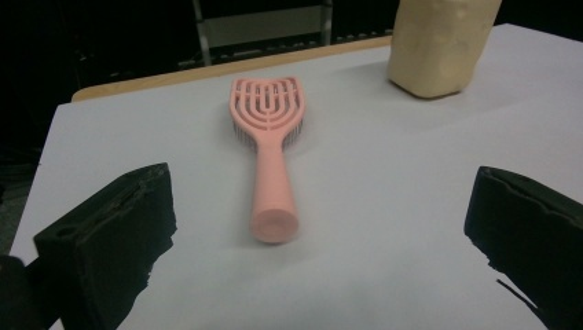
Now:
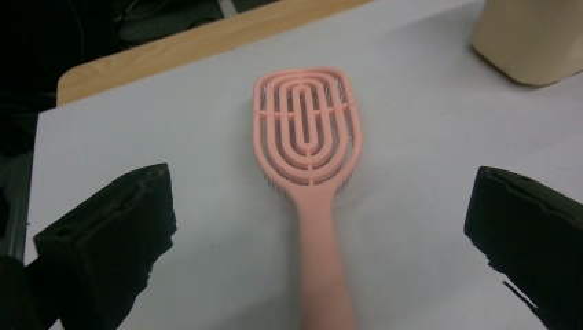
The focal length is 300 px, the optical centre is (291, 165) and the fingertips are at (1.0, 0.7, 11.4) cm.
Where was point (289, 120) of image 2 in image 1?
[256, 98]
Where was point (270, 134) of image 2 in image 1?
[242, 104]
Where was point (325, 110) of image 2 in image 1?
[281, 94]
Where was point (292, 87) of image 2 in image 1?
[260, 84]
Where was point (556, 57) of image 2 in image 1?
[433, 75]
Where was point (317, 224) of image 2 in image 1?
[271, 148]
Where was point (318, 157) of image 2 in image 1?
[274, 115]
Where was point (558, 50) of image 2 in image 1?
[434, 70]
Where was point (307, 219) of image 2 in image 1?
[263, 146]
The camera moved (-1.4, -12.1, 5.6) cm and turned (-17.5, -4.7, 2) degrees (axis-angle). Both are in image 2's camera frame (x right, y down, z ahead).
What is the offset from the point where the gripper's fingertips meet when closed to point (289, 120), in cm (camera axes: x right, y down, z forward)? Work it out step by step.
Match in image 1: (256, 98)
Lens distortion: small
With the camera's turn undone = (256, 98) rotated by (17.5, 4.7, -2) degrees = (274, -7)
Parallax in y = -7 − 120 = -127 px
Pixels from centre = -7 − 165 = -172 px
Depth = (focal length × move down − pixels from centre × move ahead) ÷ parallax = (300 × (-12.1) − (-172) × 5.6) ÷ (-127) = (-3630 − (-963.2)) ÷ (-127) = -2666.8 ÷ (-127) = 21.0 cm
Right of the camera = (x − centre x) × depth ÷ focal length = (289 − 291) × 21.0 ÷ 300 = -0.1 cm
Down from the camera = (y − centre y) × depth ÷ focal length = (120 − 165) × 21.0 ÷ 300 = -3.1 cm
From the fingertips = (right, down, depth) − fingertips = (-0.1, -3.1, 21.0) − (1.0, 0.7, 11.4) = (-1.1, -3.8, 9.6) cm
Would closing now pinch that exact spot? no
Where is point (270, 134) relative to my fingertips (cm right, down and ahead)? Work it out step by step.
Match in image 1: (242, 104)
Lens distortion: small
With the camera's turn undone = (242, 104) rotated by (17.5, 4.7, -2) degrees = (259, 2)
Parallax in y = 2 − 134 = -132 px
Pixels from centre = 2 − 165 = -163 px
Depth = (focal length × move down − pixels from centre × move ahead) ÷ parallax = (300 × (-12.1) − (-163) × 5.6) ÷ (-132) = (-3630 − (-912.8)) ÷ (-132) = -2717.2 ÷ (-132) = 20.6 cm
Right of the camera = (x − centre x) × depth ÷ focal length = (270 − 291) × 20.6 ÷ 300 = -1.4 cm
Down from the camera = (y − centre y) × depth ÷ focal length = (134 − 165) × 20.6 ÷ 300 = -2.1 cm
From the fingertips = (right, down, depth) − fingertips = (-1.4, -2.1, 20.6) − (1.0, 0.7, 11.4) = (-2.4, -2.8, 9.2) cm
Would closing now pinch that exact spot? no
